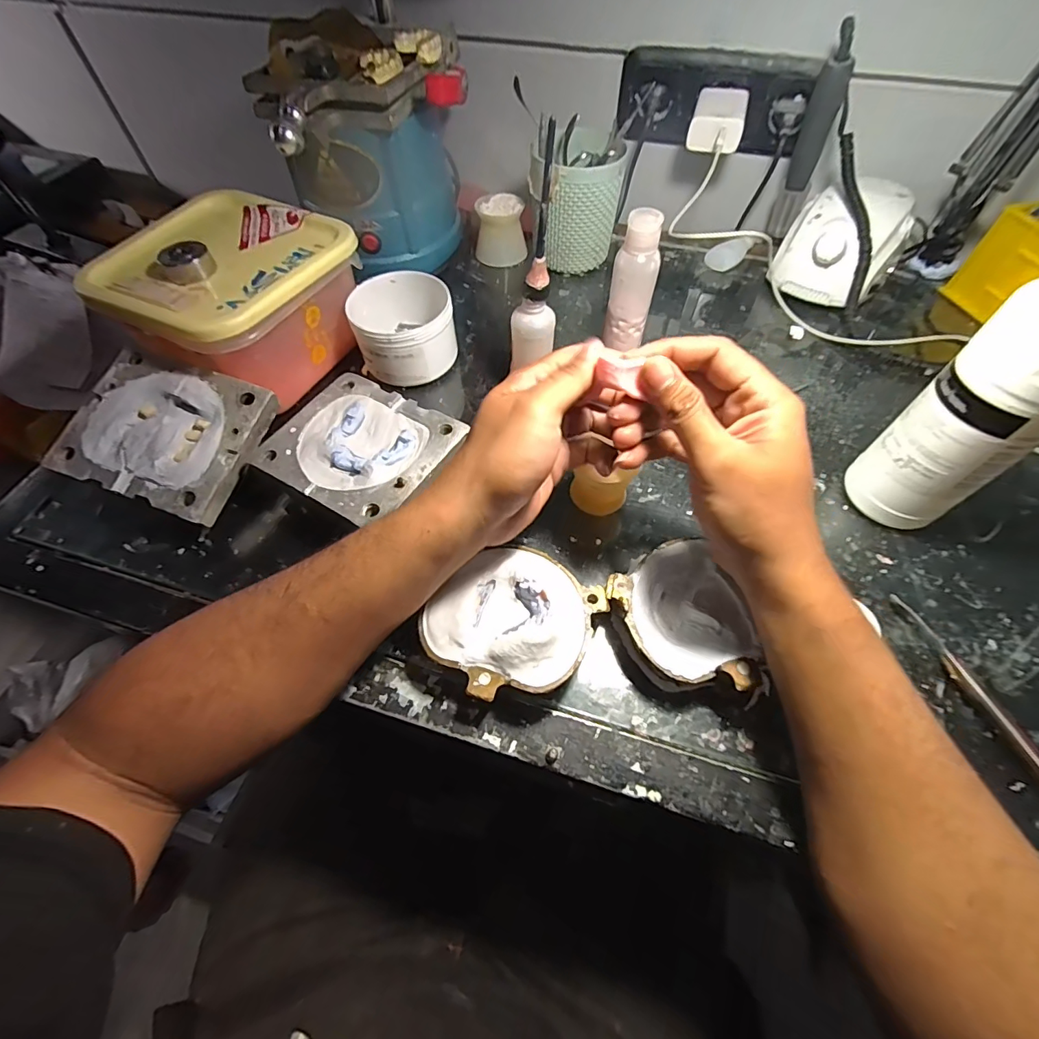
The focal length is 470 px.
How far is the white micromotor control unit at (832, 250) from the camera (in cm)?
49.2
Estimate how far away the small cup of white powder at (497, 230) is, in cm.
54.6
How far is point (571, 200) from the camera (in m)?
0.461
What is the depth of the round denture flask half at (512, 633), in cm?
30.2
